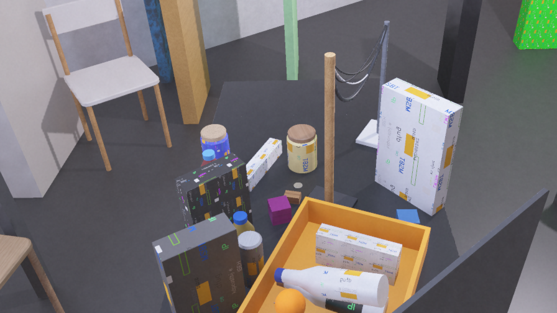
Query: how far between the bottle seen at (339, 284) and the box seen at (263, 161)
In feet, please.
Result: 1.7 feet
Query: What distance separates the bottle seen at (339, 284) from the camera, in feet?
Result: 3.2 feet
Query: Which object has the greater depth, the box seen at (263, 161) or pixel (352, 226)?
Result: The box seen at (263, 161)
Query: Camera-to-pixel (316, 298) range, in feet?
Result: 3.4 feet
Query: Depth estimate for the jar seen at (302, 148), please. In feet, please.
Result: 4.5 feet
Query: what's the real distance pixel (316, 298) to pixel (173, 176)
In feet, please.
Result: 6.5 feet
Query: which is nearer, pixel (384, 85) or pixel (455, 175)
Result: Pixel (384, 85)
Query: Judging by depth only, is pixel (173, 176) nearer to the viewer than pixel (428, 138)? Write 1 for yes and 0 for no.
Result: 0
